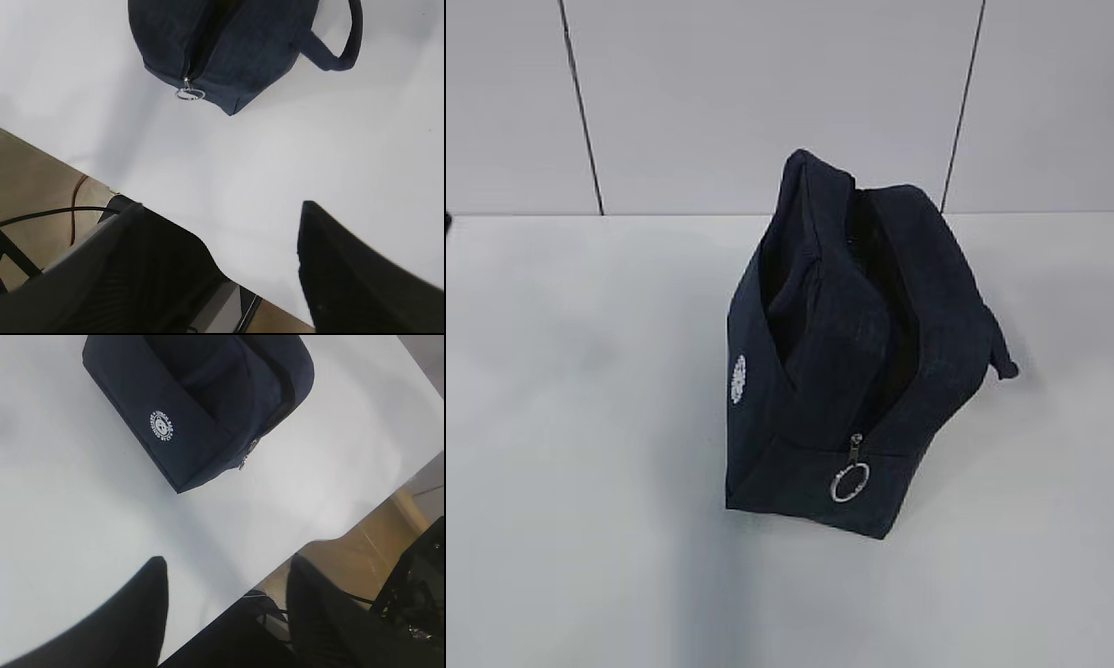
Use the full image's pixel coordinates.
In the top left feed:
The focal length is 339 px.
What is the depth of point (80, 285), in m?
0.072
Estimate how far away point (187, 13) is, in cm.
23.9
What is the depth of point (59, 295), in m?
0.068
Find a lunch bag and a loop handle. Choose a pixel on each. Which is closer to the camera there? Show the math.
Lunch bag: pixel (257, 41), depth ≈ 24.0 cm
Loop handle: pixel (350, 41), depth ≈ 32.8 cm
Depths: 24.0 < 32.8
Answer: lunch bag
